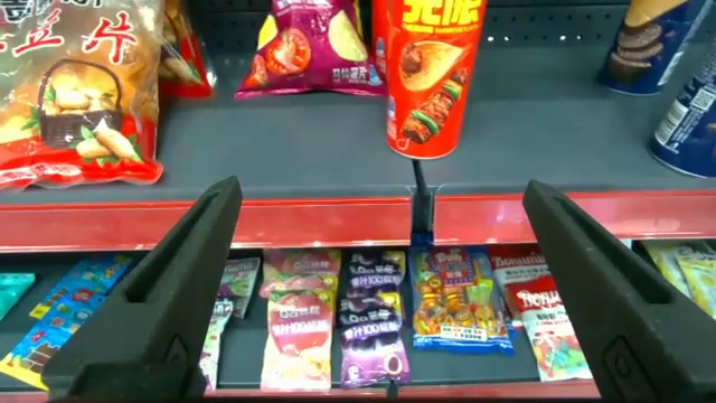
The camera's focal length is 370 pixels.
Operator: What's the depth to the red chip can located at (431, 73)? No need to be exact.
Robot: Approximately 0.27 meters.
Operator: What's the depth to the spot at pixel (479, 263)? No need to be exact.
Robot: Approximately 0.69 meters.
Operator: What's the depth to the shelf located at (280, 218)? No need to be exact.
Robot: Approximately 0.29 meters.
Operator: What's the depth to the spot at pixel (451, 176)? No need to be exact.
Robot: Approximately 0.30 meters.
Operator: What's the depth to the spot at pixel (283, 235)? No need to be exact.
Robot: Approximately 0.29 meters.
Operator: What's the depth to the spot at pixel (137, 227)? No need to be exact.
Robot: Approximately 0.29 meters.
